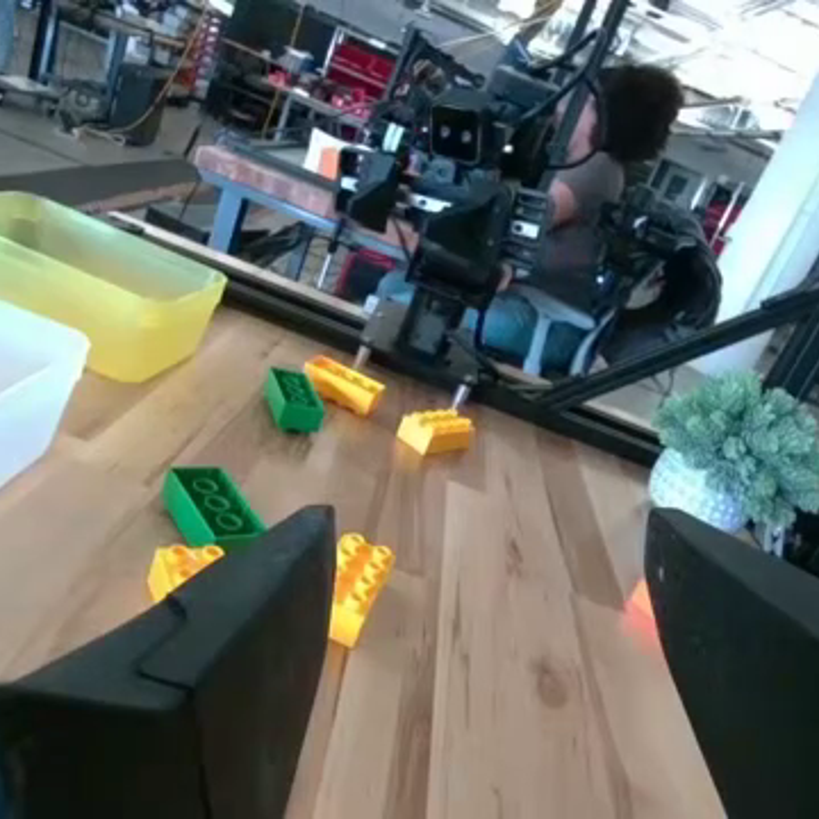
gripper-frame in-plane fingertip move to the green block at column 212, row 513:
left by 5.0 in, then down by 4.8 in
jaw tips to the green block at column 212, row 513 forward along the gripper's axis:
9.6 in
